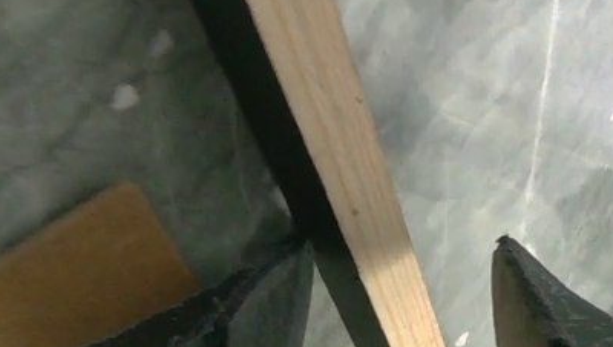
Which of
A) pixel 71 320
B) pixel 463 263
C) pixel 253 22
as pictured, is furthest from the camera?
pixel 463 263

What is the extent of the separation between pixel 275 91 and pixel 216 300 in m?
0.035

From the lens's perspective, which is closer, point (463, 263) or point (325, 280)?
point (325, 280)

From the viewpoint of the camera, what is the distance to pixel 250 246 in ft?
0.477

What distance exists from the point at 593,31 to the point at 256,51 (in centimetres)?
13.6

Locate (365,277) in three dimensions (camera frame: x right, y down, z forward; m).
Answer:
(0.013, 0.022, 0.139)

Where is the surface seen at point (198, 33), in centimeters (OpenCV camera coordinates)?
(-1.8, -2.4, 12.0)

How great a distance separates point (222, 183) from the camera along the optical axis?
13.5 cm

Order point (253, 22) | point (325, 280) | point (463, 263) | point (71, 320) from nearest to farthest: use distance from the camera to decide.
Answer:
point (253, 22) < point (71, 320) < point (325, 280) < point (463, 263)

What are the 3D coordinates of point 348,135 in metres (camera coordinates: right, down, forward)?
(0.008, -0.007, 0.121)

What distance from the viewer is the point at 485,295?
0.215 meters

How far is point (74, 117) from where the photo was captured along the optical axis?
0.371 ft

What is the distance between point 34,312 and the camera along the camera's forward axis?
0.119m

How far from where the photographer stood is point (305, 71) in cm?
11.1

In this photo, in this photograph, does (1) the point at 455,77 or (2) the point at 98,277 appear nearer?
(2) the point at 98,277

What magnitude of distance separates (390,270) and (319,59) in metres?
0.053

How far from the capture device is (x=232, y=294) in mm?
107

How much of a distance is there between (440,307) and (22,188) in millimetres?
129

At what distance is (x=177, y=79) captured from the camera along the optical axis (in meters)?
0.121

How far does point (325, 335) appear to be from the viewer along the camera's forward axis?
17.2 centimetres

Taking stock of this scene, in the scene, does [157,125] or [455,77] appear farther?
[455,77]

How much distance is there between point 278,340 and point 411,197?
65 millimetres

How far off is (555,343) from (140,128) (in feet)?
0.254
